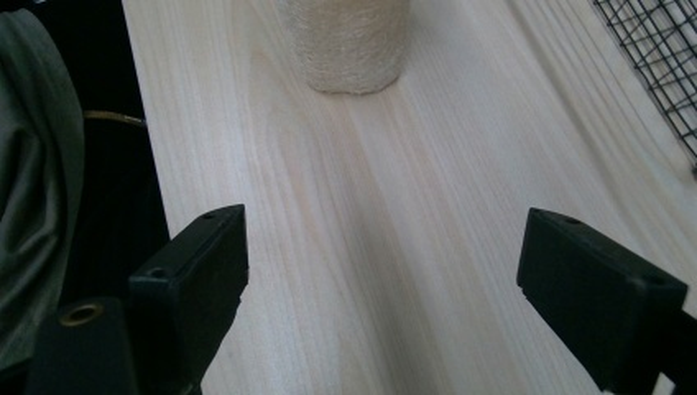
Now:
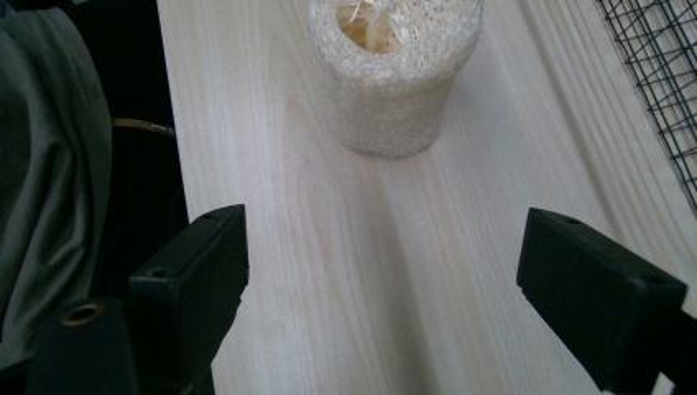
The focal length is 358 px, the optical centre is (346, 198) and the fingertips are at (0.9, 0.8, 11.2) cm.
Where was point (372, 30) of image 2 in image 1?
out of view
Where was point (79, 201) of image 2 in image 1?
[50, 189]
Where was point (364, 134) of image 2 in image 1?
[327, 65]
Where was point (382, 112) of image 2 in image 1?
[339, 28]
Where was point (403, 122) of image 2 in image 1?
[363, 43]
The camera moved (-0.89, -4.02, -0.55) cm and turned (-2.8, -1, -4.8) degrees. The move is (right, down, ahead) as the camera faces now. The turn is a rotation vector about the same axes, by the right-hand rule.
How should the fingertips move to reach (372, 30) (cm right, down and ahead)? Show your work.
In image 1: out of view, so can't triangulate
Estimated depth ~ 12.2 cm
Right of the camera = (x - centre x) * depth / focal length = (372 - 346) * 12.2 / 358 = 0.9 cm
Down from the camera = (y - centre y) * depth / focal length = (30 - 198) * 12.2 / 358 = -5.7 cm
From the fingertips = (right, down, depth) - fingertips = (0.9, -5.7, 12.2) - (0.9, 0.8, 11.2) = (0.0, -6.5, 1.0) cm
If I closed now, would that point be between the fingertips? no
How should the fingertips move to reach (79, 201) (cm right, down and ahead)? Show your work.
In image 1: (50, 189)
Lens distortion: small
Without the rotation = (50, 189) rotated by (2.8, 1, 4.8) degrees = (62, 147)
Parallax in y = 147 - 201 = -54 px
Pixels from centre = 147 - 198 = -51 px
Depth = (focal length * move down - pixels from centre * move ahead) / parallax = (358 * (-4.02) - (-51) * (-0.55)) / (-54) = (-1439.16 - 28.05) / (-54) = -1467.21 / (-54) = 27.2 cm
Right of the camera ~ -20.5 cm
Down from the camera ~ 0.2 cm
From the fingertips = (right, down, depth) - fingertips = (-20.5, 0.2, 27.2) - (0.9, 0.8, 11.2) = (-21.4, -0.6, 16.0) cm
If I closed now, would that point be between the fingertips? no
